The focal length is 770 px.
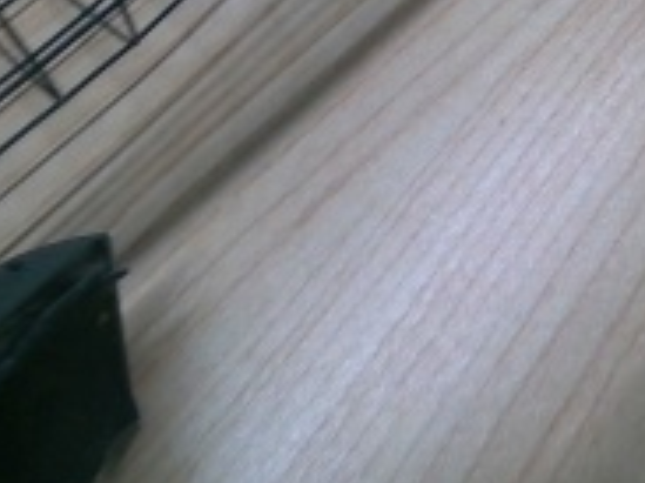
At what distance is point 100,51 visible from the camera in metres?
0.121

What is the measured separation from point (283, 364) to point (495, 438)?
0.029 m

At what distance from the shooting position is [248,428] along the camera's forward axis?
0.324 ft

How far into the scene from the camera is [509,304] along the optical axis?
0.332 feet

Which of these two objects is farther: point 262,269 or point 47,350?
point 262,269

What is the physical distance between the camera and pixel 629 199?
105 millimetres

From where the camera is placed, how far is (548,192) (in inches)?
4.19

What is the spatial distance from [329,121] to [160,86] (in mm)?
27

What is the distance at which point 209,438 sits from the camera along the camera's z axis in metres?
0.099

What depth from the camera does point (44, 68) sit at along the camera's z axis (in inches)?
4.75

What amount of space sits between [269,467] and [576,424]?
0.039m

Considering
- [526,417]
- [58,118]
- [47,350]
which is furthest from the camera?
[58,118]

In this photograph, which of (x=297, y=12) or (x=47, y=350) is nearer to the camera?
(x=47, y=350)

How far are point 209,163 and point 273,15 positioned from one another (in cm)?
2.7

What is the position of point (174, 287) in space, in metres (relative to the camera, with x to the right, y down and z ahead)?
(-0.020, 0.006, 0.107)

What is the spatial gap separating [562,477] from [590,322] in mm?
20

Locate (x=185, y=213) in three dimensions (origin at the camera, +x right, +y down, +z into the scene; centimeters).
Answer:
(-1.9, -0.4, 11.1)

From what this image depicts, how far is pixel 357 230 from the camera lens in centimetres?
10.7

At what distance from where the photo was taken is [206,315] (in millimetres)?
105

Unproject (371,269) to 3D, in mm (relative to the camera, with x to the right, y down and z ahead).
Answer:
(7, 4, 105)

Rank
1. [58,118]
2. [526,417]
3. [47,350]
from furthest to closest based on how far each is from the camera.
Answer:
[58,118] → [526,417] → [47,350]

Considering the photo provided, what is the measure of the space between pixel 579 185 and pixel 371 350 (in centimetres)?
3.8

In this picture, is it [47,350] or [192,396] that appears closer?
[47,350]
